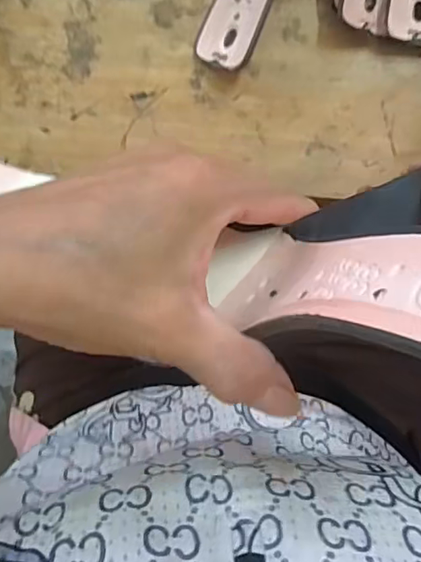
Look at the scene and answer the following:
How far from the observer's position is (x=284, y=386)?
0.19 meters

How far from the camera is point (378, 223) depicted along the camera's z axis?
21.2 cm

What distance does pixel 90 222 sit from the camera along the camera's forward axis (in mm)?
157

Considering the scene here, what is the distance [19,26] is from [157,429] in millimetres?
303

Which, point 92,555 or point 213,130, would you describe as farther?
point 213,130

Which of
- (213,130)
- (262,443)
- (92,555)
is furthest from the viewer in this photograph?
(213,130)

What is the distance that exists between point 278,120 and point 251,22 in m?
0.07

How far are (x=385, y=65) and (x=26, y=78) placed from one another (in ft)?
0.86

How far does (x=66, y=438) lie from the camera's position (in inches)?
12.76

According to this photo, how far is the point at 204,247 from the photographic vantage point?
6.96 inches

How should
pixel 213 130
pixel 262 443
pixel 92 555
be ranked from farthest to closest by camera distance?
pixel 213 130, pixel 262 443, pixel 92 555

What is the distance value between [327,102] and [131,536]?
0.30 meters

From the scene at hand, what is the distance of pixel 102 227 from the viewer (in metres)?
0.16

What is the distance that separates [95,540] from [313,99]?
300 mm

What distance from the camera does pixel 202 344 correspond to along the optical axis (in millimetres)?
171

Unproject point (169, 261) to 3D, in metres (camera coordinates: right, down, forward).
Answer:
(-0.013, -0.007, 0.168)

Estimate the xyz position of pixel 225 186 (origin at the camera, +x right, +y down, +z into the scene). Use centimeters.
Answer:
(0.5, -3.3, 17.4)

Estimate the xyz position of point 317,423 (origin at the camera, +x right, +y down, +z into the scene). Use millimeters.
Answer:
(68, 88, 333)

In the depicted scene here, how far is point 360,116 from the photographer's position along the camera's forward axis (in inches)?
14.05

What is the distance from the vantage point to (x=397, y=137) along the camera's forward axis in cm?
35.6

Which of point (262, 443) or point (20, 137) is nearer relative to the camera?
point (262, 443)

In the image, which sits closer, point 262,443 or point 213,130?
point 262,443

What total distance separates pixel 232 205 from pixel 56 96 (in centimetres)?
25.1
